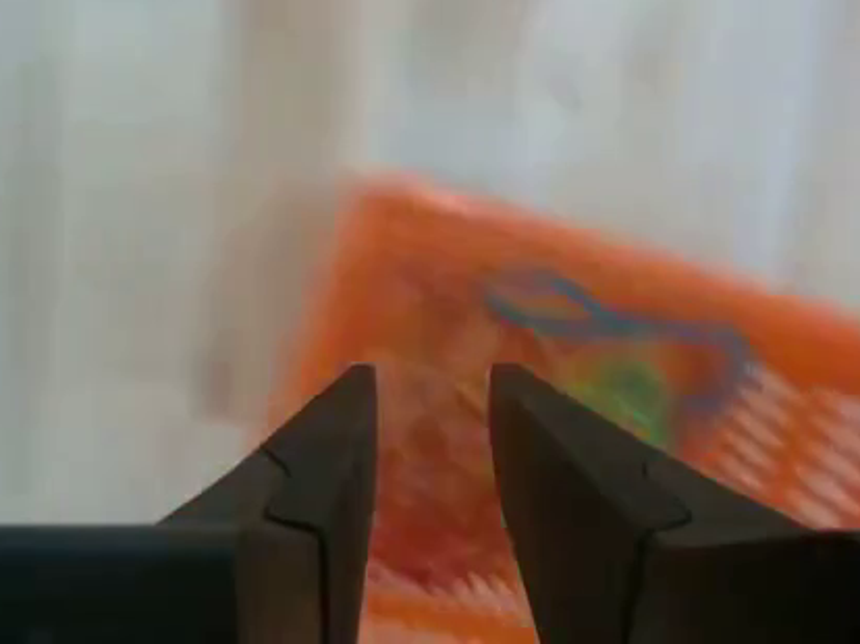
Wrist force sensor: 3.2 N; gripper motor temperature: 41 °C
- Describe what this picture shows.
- A blurry view past two dark gripper fingers shows an orange basket holding some colourful items, resting on a pale, streaked surface.
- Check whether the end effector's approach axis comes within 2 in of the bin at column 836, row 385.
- no
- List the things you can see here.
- Gripper fingers, orange basket, blurry colourful items, pale surface
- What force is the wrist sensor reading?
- The wrist force sensor reads 3.2 N.
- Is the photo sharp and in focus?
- No, the photo is blurry.
